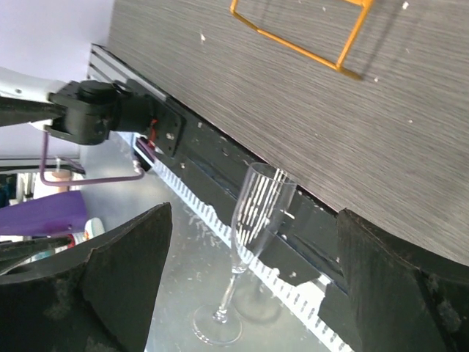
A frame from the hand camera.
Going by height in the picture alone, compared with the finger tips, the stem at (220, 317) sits lower.
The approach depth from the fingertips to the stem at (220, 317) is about 5 cm.
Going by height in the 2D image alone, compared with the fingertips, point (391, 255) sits lower.
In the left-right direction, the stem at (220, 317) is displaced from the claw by 5 cm left.
